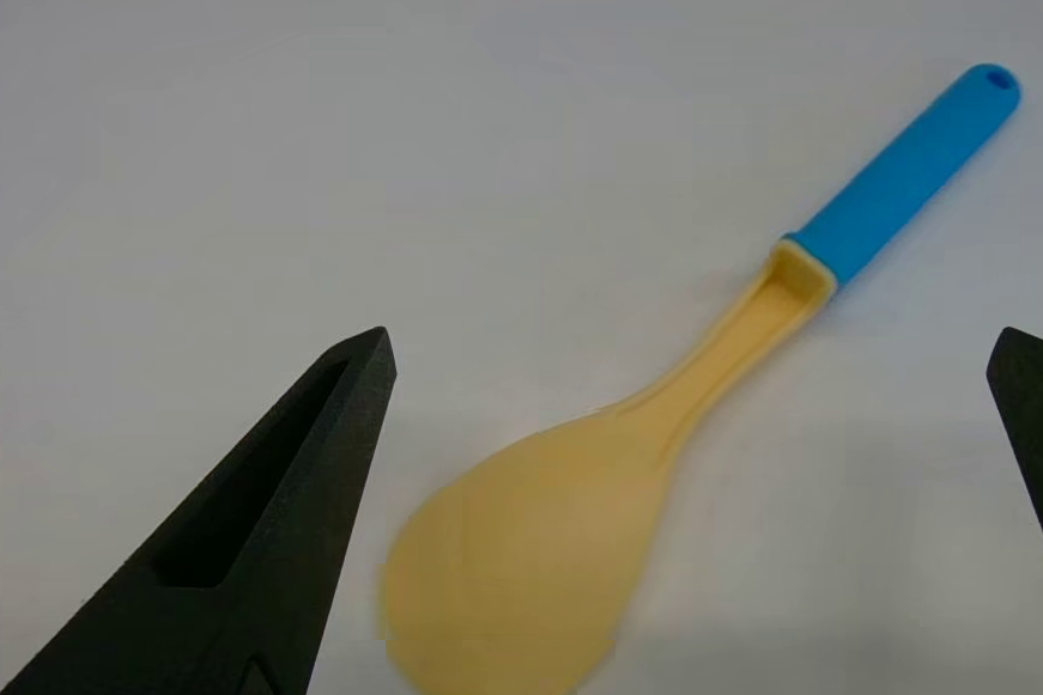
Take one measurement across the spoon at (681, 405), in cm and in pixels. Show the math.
True span ≈ 22.4 cm
Endpoints: (413, 687), (1003, 69)
Apparent span = √((1003 - 413)² + (687 - 69)²) = 854 px
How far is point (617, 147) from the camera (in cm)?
22.1
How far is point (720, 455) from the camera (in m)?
0.188
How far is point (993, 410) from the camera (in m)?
0.191
